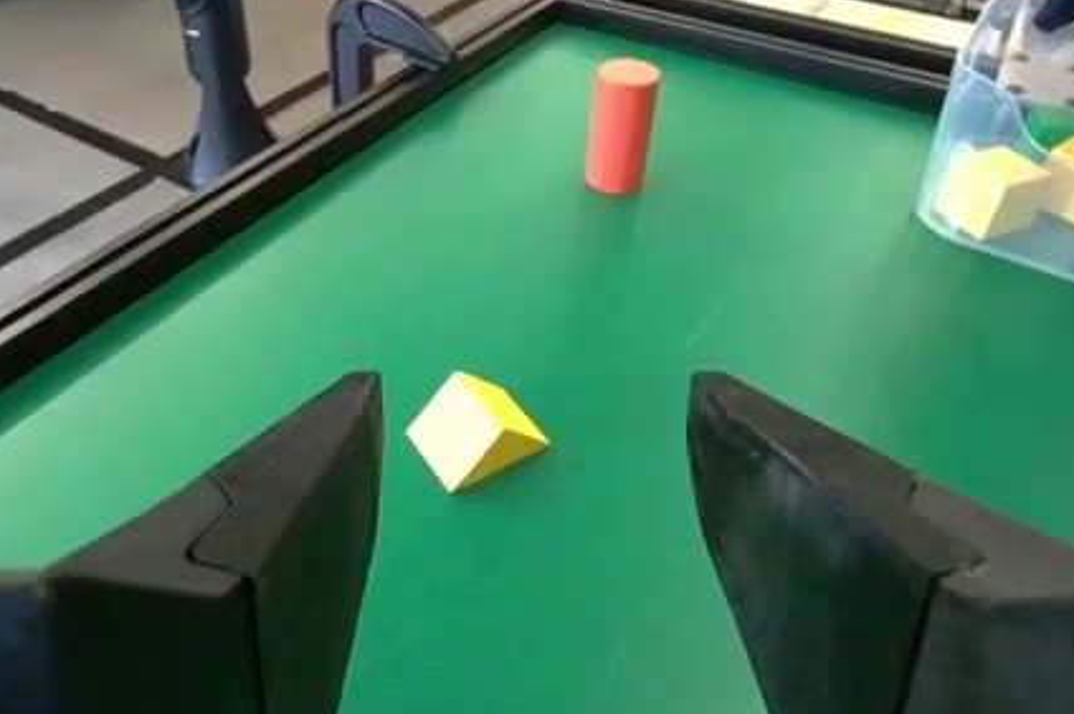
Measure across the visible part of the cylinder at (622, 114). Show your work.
True size ~ 6.6 cm
Endpoints: (611, 194), (630, 59)
Apparent size = sqrt((630 - 611)**2 + (194 - 59)**2) = 136 px
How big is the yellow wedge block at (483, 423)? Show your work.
True size ~ 3.6 cm
Endpoints: (432, 469), (512, 399)
Apparent size = sqrt((512 - 432)**2 + (469 - 399)**2) = 106 px
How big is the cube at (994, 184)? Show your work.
True size ~ 4.2 cm
Endpoints: (971, 233), (1012, 149)
Apparent size = sqrt((1012 - 971)**2 + (233 - 149)**2) = 93 px
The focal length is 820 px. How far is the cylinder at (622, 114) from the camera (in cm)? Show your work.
Distance from the camera = focal length * true size / apparent size = 820 * 6.6 / 136 = 39.8 cm
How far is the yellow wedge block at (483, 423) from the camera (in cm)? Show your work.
Distance from the camera = focal length * true size / apparent size = 820 * 3.6 / 106 = 27.8 cm
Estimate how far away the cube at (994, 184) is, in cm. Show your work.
Distance from the camera = focal length * true size / apparent size = 820 * 4.2 / 93 = 37.0 cm
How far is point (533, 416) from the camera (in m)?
0.296
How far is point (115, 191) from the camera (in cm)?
197.2
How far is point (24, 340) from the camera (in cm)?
30.4
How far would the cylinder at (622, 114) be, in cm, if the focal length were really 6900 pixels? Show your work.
Distance from the camera = focal length * true size / apparent size = 6900 * 6.6 / 136 = 334.9 cm
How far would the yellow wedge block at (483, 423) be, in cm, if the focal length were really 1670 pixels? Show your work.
Distance from the camera = focal length * true size / apparent size = 1670 * 3.6 / 106 = 56.7 cm
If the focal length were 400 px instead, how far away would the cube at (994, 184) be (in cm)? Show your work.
Distance from the camera = focal length * true size / apparent size = 400 * 4.2 / 93 = 18.1 cm
